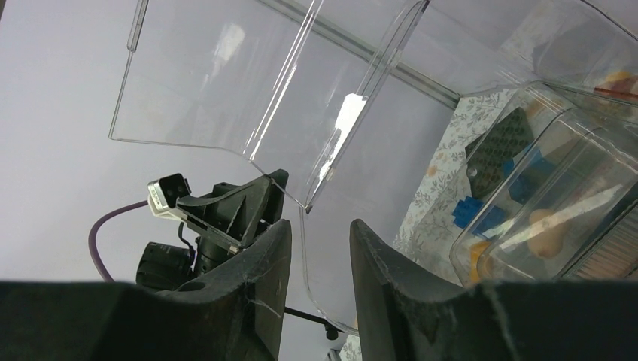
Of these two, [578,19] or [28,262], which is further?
[28,262]

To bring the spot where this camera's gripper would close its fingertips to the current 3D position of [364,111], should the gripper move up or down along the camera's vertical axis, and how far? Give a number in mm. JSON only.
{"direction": "up", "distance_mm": 91}

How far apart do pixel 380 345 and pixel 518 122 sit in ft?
1.99

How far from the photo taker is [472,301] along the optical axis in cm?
3.5

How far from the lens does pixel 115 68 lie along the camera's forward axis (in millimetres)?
657

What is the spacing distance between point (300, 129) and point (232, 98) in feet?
0.55

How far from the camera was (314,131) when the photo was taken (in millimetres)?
767

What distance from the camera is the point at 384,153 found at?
81.5 centimetres

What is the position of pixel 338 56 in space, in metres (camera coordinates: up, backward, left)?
(0.295, -0.750, -0.039)

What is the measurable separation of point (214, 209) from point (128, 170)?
426mm

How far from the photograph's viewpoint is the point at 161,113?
2.259ft

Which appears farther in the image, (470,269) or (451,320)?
(470,269)

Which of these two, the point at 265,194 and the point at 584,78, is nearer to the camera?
the point at 265,194

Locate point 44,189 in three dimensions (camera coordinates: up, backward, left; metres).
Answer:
(-0.012, -0.665, 0.574)

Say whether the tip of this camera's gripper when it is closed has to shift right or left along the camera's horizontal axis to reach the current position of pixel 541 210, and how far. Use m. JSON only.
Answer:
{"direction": "right", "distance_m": 0.292}

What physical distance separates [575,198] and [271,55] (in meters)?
0.61

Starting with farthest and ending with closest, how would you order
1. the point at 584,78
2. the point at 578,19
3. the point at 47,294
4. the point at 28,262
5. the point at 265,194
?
the point at 28,262
the point at 584,78
the point at 578,19
the point at 265,194
the point at 47,294

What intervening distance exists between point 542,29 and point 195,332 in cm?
56.2

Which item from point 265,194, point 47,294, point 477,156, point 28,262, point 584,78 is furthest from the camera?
point 28,262

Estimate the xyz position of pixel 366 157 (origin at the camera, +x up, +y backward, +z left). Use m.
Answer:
(0.066, -0.807, -0.108)

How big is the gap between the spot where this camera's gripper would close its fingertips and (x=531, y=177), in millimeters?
405

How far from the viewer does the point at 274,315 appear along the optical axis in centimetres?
10.0

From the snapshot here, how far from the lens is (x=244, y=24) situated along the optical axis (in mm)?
696

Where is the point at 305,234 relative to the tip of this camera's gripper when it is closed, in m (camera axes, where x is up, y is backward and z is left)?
(-0.104, -0.649, 0.039)

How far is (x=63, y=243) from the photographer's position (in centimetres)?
68.8

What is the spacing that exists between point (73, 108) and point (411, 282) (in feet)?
2.63

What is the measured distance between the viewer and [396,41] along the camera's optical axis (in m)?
0.31
